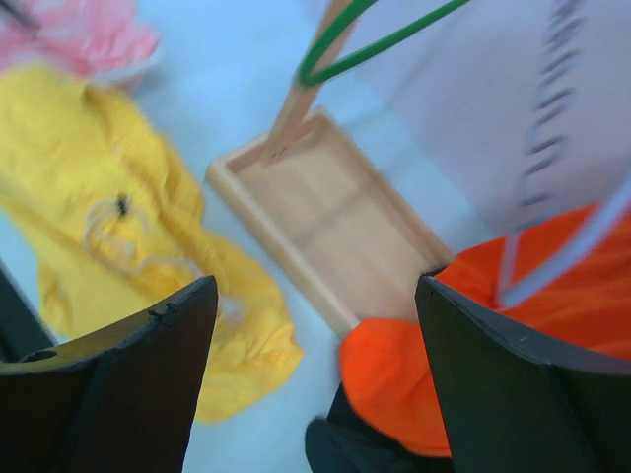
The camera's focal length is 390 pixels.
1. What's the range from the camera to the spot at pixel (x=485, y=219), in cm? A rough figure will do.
78
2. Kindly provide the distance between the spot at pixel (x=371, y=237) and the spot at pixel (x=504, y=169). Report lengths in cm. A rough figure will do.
29
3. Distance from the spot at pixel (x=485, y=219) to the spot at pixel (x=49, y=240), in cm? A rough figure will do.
73
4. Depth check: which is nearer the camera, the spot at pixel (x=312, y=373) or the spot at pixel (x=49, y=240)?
spot at pixel (x=49, y=240)
